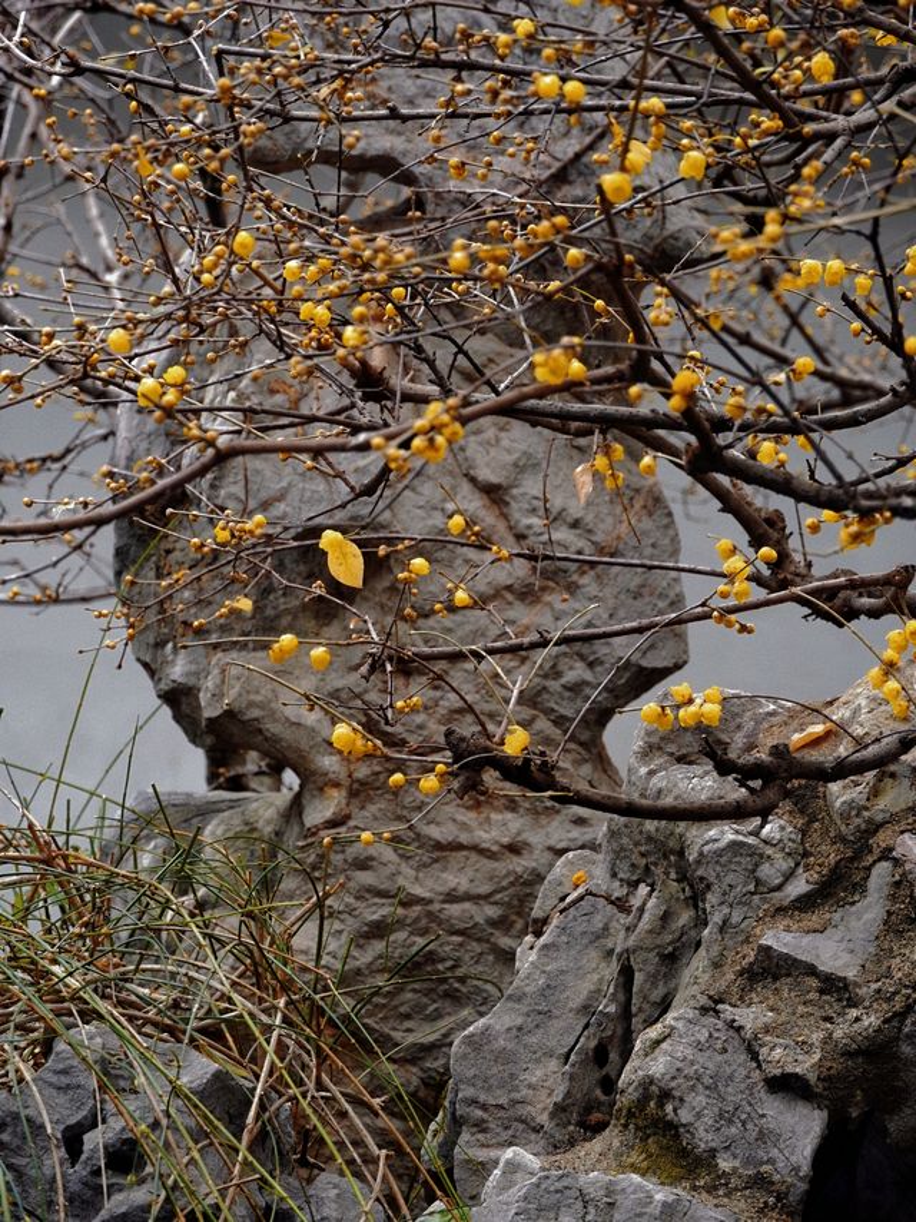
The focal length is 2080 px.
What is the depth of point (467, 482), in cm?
294.9
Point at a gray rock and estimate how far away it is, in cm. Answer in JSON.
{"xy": [530, 1040], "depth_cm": 227.6}
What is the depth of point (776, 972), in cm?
204.6
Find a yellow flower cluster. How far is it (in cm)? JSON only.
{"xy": [684, 709], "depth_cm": 197.0}
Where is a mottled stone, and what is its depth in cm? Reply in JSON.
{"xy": [713, 1108], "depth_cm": 197.6}
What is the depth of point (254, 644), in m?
2.886
